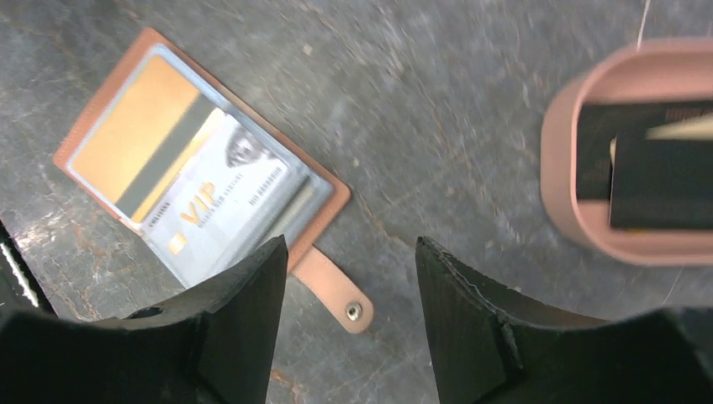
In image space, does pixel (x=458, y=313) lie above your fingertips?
No.
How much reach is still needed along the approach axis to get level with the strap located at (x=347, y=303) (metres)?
About 0.011 metres.
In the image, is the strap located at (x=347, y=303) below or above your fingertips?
Below.
